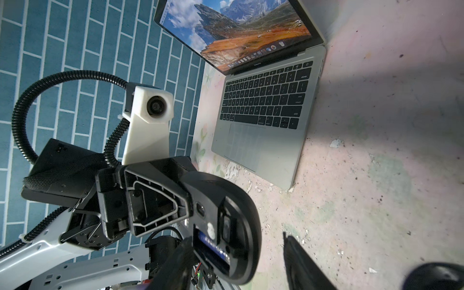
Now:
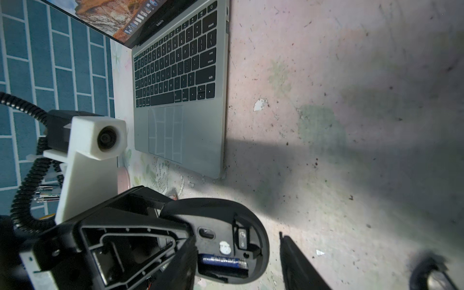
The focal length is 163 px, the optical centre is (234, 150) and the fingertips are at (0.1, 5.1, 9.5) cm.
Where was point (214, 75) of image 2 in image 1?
[299, 113]
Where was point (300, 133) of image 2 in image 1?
[369, 172]
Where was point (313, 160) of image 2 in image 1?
[378, 196]
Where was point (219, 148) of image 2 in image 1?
[292, 167]
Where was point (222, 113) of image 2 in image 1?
[300, 142]
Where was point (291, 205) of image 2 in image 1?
[352, 226]
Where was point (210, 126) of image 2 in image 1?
[287, 149]
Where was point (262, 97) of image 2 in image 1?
[339, 138]
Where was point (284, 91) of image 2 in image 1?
[360, 139]
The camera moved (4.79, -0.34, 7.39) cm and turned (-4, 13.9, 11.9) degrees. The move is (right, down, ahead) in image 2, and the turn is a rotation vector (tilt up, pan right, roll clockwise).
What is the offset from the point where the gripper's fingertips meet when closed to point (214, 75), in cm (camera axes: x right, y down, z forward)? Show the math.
Match in image 1: (299, 113)
Lens distortion: small
With the camera's turn undone = (299, 113) rotated by (4, -13.9, -11.9) degrees = (248, 95)
Shift in x = 248 - 214 = 34 px
Pixels from centre = 248 - 234 = 14 px
Depth = (focal length * move right - pixels from centre * move ahead) / shift = (163 * 4.79 - 14 * 7.39) / 34 = (780.77 - 103.46) / 34 = 677.31 / 34 = 19.9 cm
Right of the camera ~ -2.4 cm
Down from the camera ~ -8.5 cm
From the fingertips = (right, down, depth) - fingertips = (-2.4, -8.5, 19.9) - (0.1, 5.1, 9.5) = (-2.5, -13.6, 10.4) cm
Would closing now pinch that exact spot? no
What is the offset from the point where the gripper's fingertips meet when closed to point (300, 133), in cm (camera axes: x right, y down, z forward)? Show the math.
Match in image 1: (369, 172)
Lens distortion: small
With the camera's turn undone = (369, 172) rotated by (4, -13.9, -11.9) degrees = (313, 138)
Shift in x = 313 - 300 = 13 px
Pixels from centre = 313 - 234 = 79 px
Depth = (focal length * move right - pixels from centre * move ahead) / shift = (163 * 4.79 - 79 * 7.39) / 13 = (780.77 - 583.81) / 13 = 196.96 / 13 = 15.2 cm
Right of the camera = (x - centre x) * depth / focal length = (300 - 234) * 15.2 / 163 = 6.2 cm
Down from the camera = (y - centre y) * depth / focal length = (133 - 150) * 15.2 / 163 = -1.6 cm
From the fingertips = (right, down, depth) - fingertips = (6.2, -1.6, 15.2) - (0.1, 5.1, 9.5) = (6.1, -6.7, 5.7) cm
Would closing now pinch that exact spot? no
